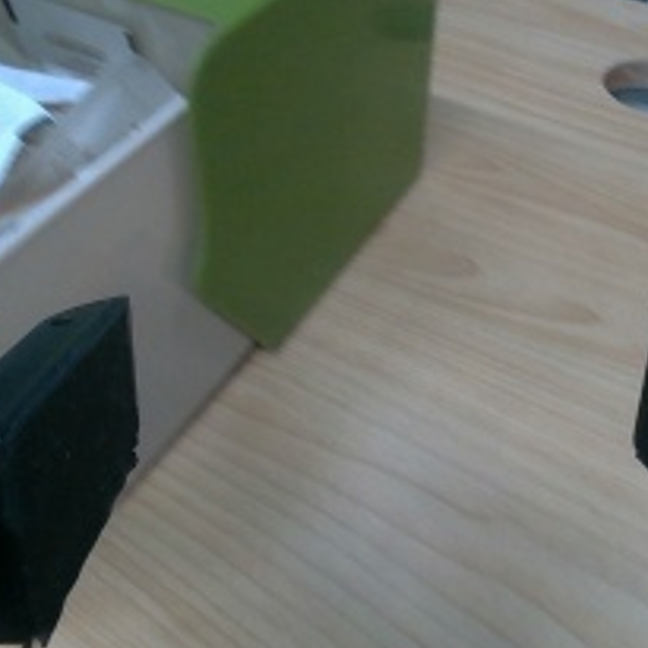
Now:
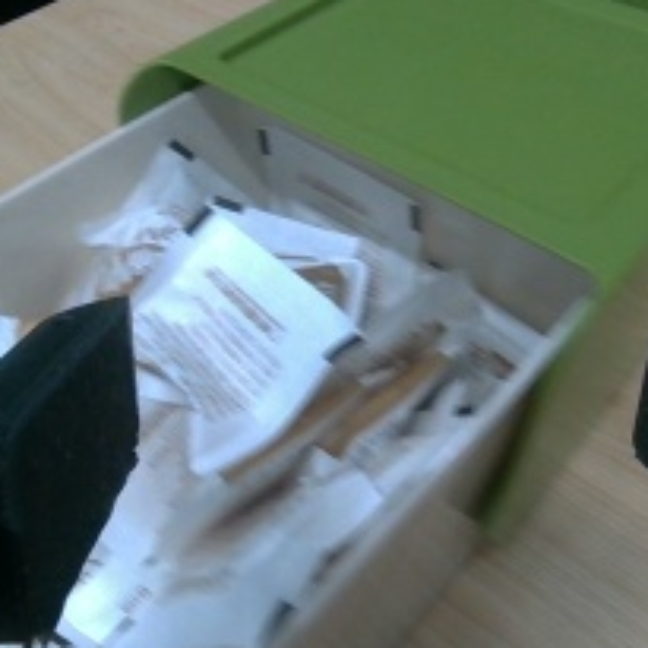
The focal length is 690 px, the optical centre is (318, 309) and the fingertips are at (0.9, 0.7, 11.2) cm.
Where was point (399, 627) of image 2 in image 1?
[170, 423]
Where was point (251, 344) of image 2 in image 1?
out of view
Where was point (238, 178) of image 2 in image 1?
out of view
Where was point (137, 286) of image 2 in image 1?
out of view
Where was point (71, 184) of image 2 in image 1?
out of view
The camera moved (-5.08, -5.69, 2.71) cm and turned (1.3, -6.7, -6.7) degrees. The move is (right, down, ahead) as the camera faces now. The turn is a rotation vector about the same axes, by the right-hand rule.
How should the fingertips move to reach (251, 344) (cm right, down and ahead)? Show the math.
In image 1: out of view, so can't triangulate
Estimated depth ≈ 16.5 cm
Right of the camera = (x − centre x) × depth / focal length = (251 − 318) × 16.5 / 690 = -1.6 cm
Down from the camera = (y − centre y) × depth / focal length = (344 − 309) × 16.5 / 690 = 0.8 cm
Offset = (right, down, depth) − fingertips = (-1.6, 0.8, 16.5) − (0.9, 0.7, 11.2) = (-2.5, 0.1, 5.3) cm
Between the fingers? no
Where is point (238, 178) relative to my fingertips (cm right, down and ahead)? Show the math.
In image 1: out of view, so can't triangulate
Estimated depth ≈ 23.5 cm
Right of the camera = (x − centre x) × depth / focal length = (238 − 318) × 23.5 / 690 = -2.7 cm
Down from the camera = (y − centre y) × depth / focal length = (178 − 309) × 23.5 / 690 = -4.5 cm
Offset = (right, down, depth) − fingertips = (-2.7, -4.5, 23.5) − (0.9, 0.7, 11.2) = (-3.6, -5.2, 12.3) cm
Between the fingers? no
